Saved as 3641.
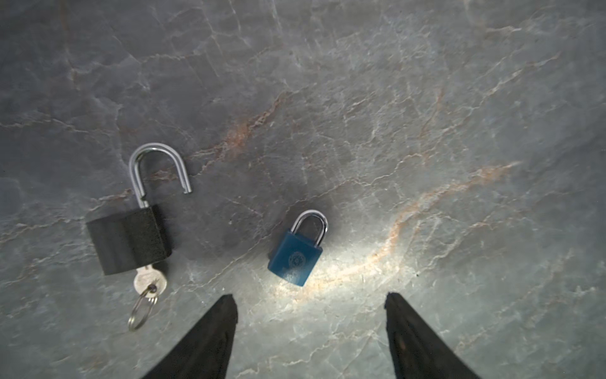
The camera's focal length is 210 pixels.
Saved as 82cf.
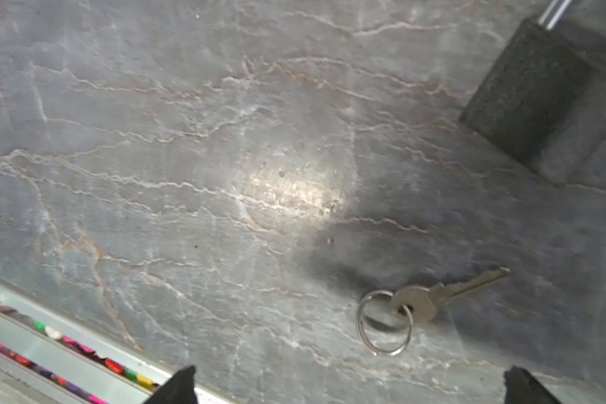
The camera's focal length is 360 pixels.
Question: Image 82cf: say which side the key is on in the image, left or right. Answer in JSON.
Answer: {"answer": "right"}

